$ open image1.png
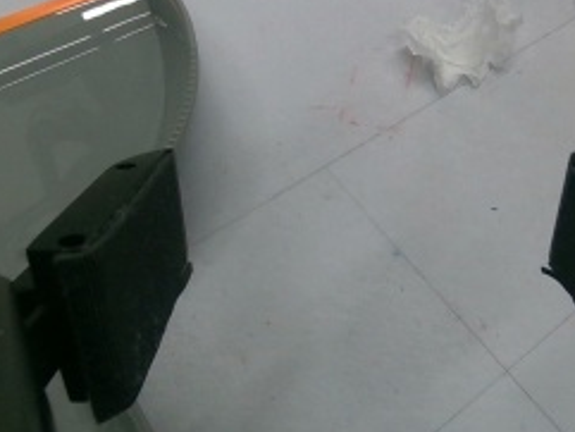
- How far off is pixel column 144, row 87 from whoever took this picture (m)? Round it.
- 0.22 meters
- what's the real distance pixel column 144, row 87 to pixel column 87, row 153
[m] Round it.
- 0.04 meters
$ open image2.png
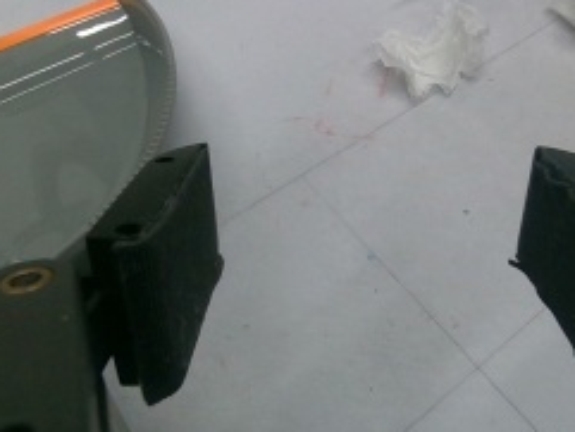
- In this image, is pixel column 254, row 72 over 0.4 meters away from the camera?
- No
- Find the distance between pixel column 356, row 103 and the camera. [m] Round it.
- 0.22 meters
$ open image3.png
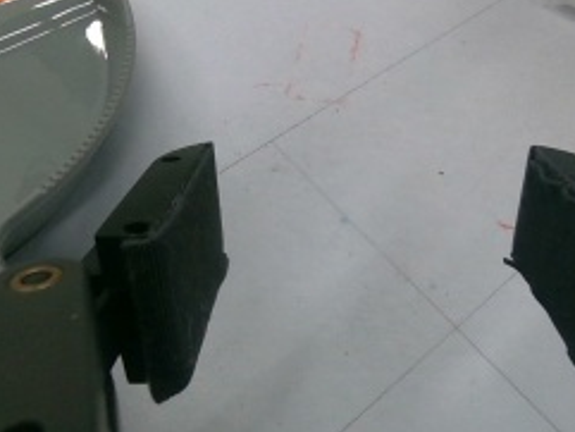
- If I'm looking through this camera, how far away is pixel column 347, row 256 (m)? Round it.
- 0.17 meters
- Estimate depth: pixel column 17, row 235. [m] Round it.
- 0.16 meters
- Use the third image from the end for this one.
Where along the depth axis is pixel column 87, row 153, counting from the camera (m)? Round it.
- 0.20 meters
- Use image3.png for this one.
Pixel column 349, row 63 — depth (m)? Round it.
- 0.21 meters
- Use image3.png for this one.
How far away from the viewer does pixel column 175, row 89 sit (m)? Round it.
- 0.21 meters
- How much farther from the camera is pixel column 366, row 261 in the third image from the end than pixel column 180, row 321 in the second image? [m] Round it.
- 0.08 meters
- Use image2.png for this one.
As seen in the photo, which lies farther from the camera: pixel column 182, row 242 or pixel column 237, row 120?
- Pixel column 237, row 120
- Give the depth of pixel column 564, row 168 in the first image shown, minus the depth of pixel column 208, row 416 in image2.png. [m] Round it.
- 0.03 meters
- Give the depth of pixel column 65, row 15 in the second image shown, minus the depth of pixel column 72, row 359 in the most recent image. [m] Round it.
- 0.19 meters
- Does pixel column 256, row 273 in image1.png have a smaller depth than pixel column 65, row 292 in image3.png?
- No
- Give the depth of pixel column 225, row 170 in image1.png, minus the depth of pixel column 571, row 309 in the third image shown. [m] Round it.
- 0.11 meters
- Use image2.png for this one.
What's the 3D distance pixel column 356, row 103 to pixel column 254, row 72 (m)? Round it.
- 0.05 meters
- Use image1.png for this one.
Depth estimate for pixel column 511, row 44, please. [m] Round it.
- 0.22 meters
